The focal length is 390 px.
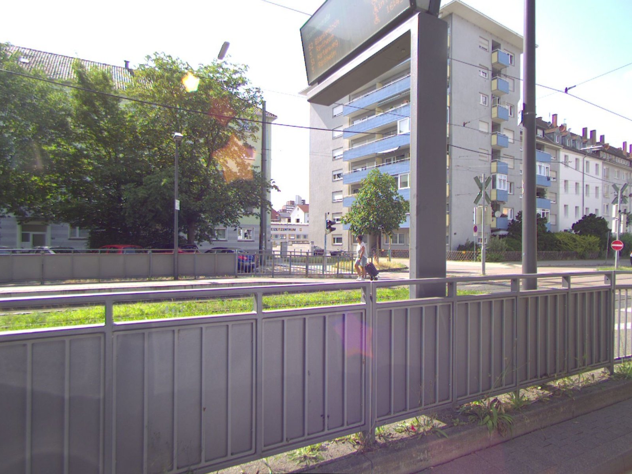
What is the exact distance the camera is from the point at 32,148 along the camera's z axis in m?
18.8

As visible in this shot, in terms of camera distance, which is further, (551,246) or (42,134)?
(551,246)

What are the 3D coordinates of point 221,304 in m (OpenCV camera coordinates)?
(-2.19, 1.51, 8.97)

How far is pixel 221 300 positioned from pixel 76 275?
5.20m

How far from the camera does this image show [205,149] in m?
24.1

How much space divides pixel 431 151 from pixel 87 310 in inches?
304

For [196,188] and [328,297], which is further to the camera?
[196,188]

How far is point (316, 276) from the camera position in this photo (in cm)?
1398

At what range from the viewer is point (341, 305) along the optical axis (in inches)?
353

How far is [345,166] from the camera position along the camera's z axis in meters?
49.5

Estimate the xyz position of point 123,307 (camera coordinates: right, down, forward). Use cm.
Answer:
(-411, 144, 823)

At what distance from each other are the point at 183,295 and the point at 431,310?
646 cm

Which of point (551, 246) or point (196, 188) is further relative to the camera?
point (551, 246)

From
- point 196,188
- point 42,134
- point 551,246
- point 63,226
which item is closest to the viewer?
point 42,134

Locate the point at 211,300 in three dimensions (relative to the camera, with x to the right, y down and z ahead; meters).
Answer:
(-2.53, 1.47, 9.33)

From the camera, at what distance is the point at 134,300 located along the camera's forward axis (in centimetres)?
908

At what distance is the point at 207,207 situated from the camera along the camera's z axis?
20.9 meters

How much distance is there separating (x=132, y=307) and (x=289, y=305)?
3362 millimetres

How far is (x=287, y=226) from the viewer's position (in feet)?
235

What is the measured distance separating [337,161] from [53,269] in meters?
42.3

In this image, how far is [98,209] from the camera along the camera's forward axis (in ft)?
67.3

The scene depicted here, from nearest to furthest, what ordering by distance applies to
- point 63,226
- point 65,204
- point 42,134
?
point 65,204
point 42,134
point 63,226

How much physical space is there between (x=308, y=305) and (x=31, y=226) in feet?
108
